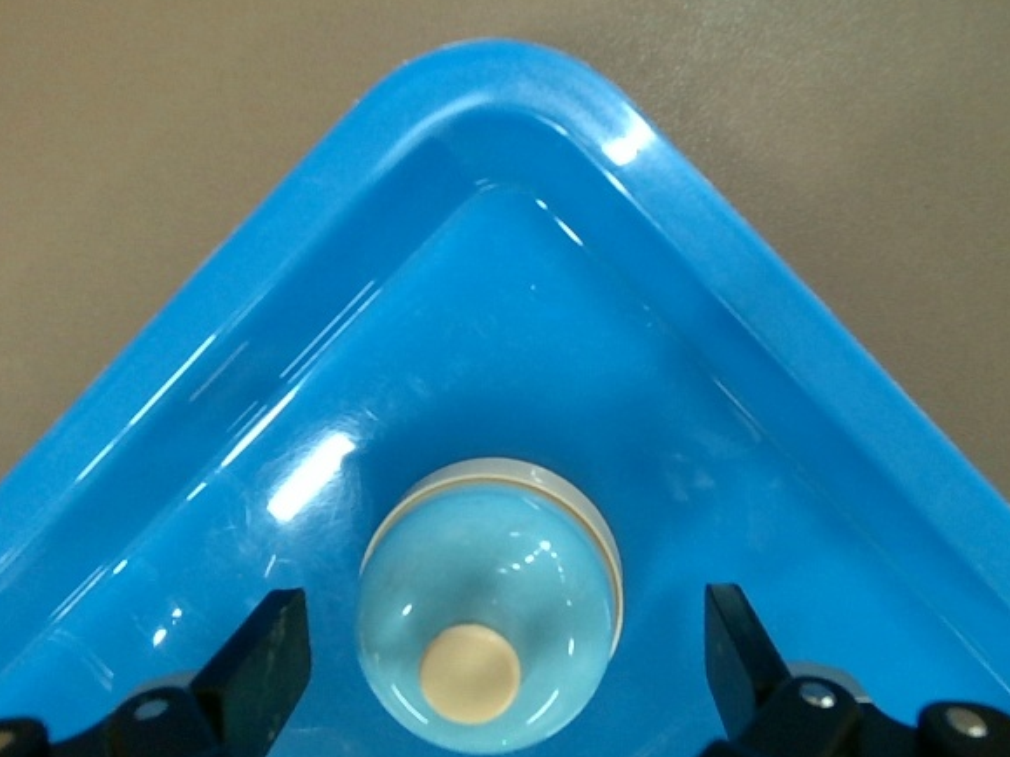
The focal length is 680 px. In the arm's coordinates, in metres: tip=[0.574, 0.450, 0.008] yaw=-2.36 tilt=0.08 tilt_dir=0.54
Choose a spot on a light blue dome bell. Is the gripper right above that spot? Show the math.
Light blue dome bell: pixel (489, 621)
Where the gripper would land: (505, 599)
Offset right in the image ~ 0.001 m
Offset up in the image ~ 0.010 m (as if seen from straight overhead; perspective puts the point's pixel below the landing spot)
Image right, in the arm's axes = (cos(yaw), sin(yaw)) = (cos(-2.36), sin(-2.36)) = (-0.710, -0.704)
Image up, in the arm's axes = (-sin(yaw), cos(yaw)) = (0.704, -0.710)
Move = offset right * image right + offset up * image up = 0.001 * (-0.710, -0.704) + 0.010 * (0.704, -0.710) = (0.006, -0.008) m
Target = tip + move = (0.574, 0.450) + (0.006, -0.008) = (0.580, 0.442) m
Distance to move = sqrt(0.006**2 + (-0.008)**2) = 0.010 m
Lined up (within 0.02 m)? 0.010 < 0.02, so yes
